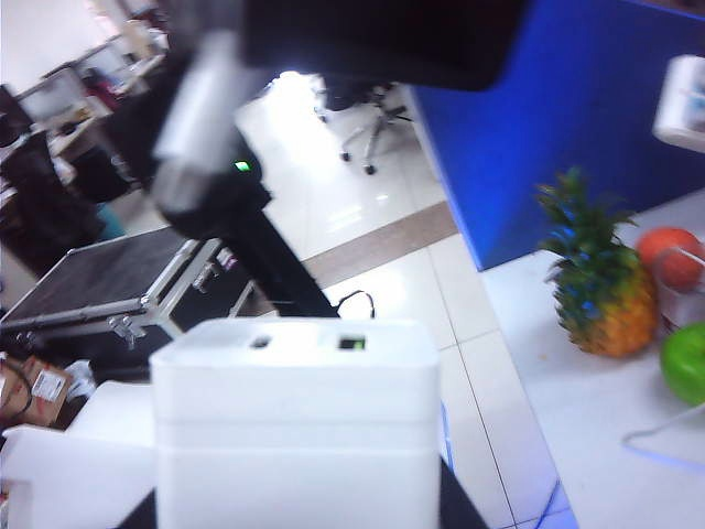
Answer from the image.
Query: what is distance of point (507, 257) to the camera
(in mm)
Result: ~754 mm
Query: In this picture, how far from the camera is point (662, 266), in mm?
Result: ~560 mm
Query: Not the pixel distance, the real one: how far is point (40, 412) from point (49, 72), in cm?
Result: ~268 cm
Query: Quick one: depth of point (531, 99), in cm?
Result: ~61 cm
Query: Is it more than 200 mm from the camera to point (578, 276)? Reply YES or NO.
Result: YES
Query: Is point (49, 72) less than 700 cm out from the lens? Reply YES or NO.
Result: YES
